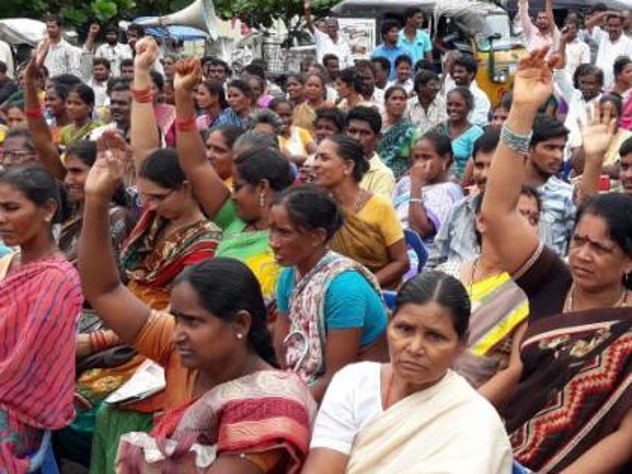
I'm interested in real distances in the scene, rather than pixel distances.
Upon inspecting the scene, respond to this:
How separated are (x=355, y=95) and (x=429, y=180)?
343 centimetres

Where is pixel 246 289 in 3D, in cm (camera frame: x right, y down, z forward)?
(-18, 14, 306)

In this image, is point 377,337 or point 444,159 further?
point 444,159

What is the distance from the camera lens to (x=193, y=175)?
4.80 metres

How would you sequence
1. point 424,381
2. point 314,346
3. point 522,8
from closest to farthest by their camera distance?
1. point 424,381
2. point 314,346
3. point 522,8

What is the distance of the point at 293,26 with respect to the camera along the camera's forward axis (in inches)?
830

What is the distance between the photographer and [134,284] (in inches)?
175

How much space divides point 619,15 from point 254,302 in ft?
35.9

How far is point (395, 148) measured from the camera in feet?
26.7

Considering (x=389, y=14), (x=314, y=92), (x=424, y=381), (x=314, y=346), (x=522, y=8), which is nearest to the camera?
(x=424, y=381)

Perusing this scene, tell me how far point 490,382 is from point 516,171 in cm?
76

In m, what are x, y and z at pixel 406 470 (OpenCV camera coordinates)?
(0.21, 0.54, 2.62)

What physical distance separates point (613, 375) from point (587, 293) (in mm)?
360

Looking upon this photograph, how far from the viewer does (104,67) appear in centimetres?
1274

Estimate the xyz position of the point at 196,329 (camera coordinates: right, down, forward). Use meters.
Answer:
(-0.31, 0.24, 2.99)

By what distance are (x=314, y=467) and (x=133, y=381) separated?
1417 mm

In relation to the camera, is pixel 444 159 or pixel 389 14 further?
pixel 389 14

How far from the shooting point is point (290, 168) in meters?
4.77

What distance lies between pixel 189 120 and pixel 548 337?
239 cm

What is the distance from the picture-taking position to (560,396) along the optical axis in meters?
3.03

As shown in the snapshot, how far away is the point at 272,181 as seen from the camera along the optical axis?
467cm

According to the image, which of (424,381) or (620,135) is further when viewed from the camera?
(620,135)

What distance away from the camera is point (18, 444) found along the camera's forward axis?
12.1ft
